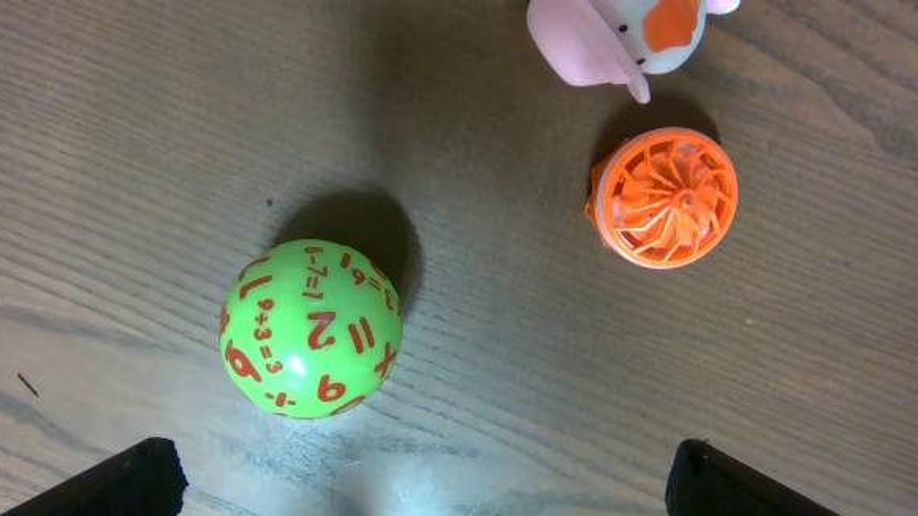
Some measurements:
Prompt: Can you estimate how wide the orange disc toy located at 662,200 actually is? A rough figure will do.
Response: About 52 mm.

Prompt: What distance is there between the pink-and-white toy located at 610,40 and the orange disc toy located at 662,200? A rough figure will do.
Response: I'd say 60 mm.

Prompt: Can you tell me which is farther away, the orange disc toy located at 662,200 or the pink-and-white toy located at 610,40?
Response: The orange disc toy is further.

